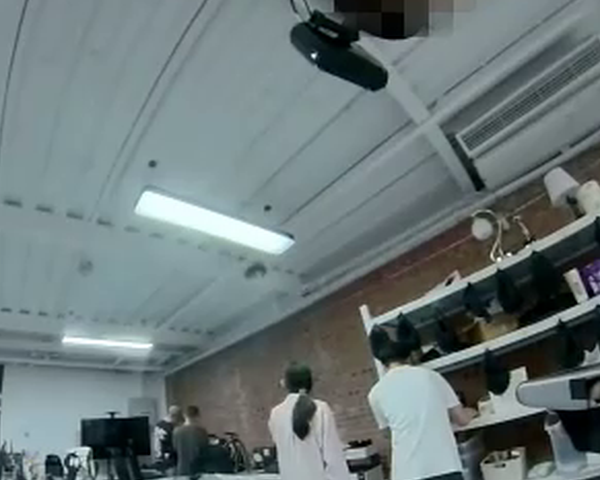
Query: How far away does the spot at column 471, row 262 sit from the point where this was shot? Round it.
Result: 274 cm.
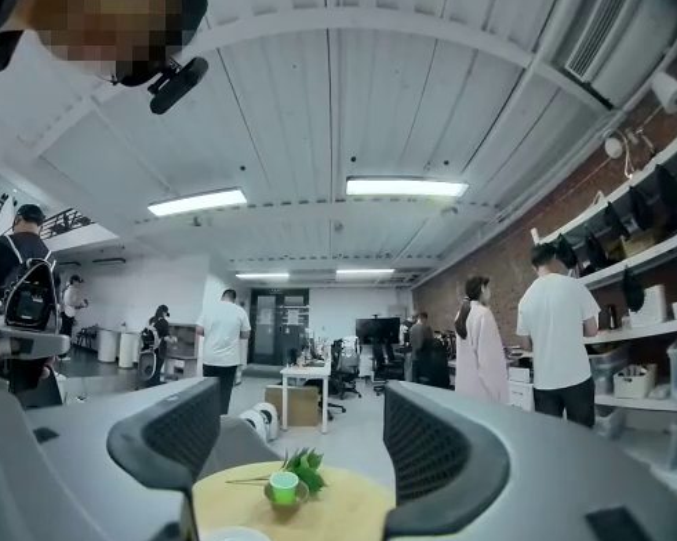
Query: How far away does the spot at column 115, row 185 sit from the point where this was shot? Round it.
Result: 164 cm.
